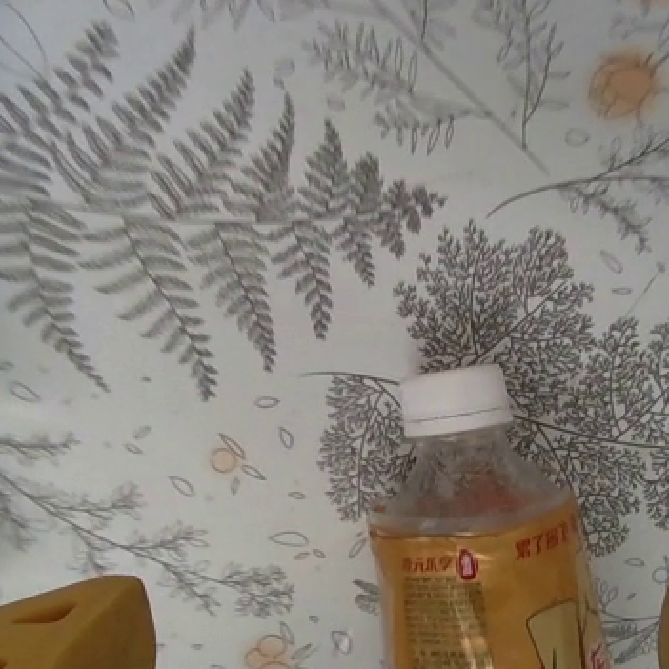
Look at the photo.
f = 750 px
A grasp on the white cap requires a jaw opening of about 1.6 cm.
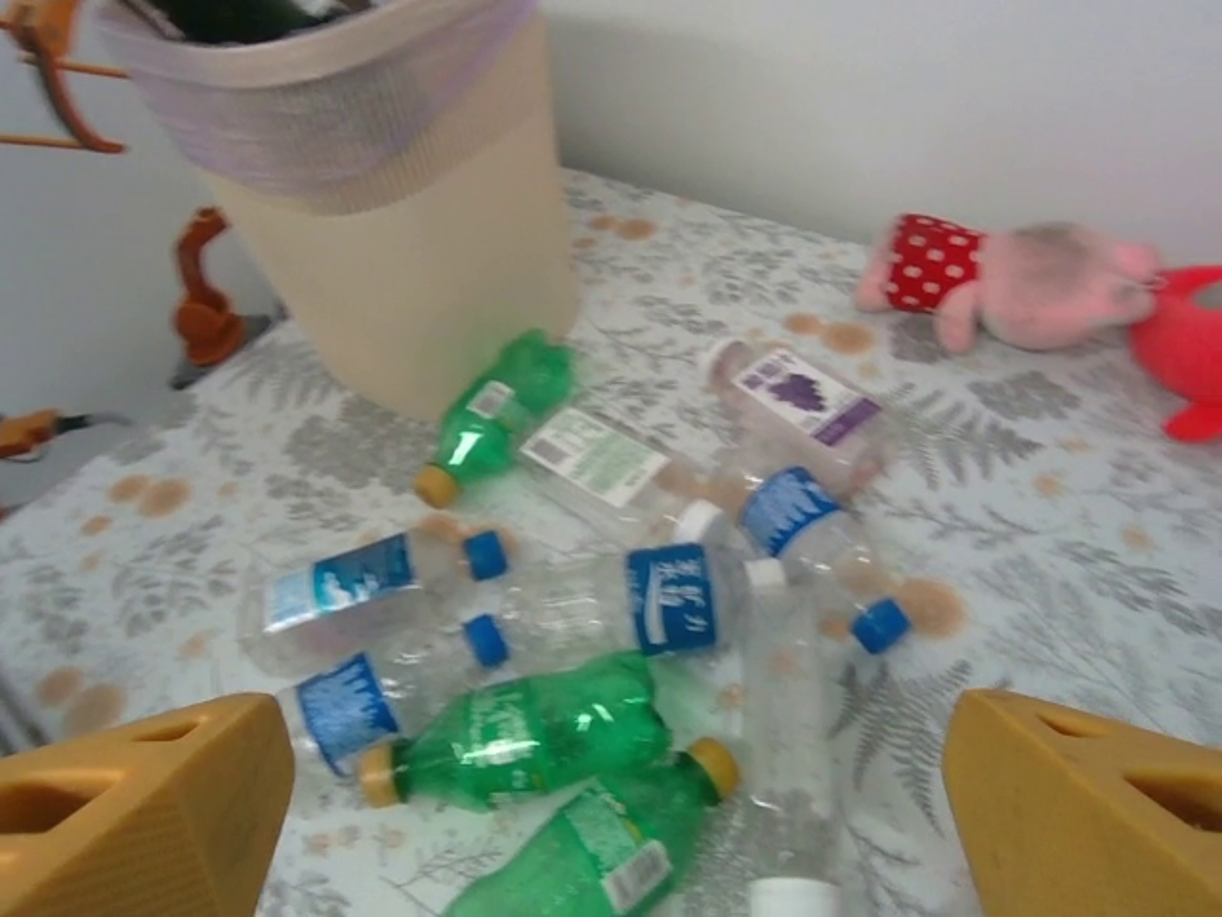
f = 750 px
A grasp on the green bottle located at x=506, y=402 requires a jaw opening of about 5.3 cm.
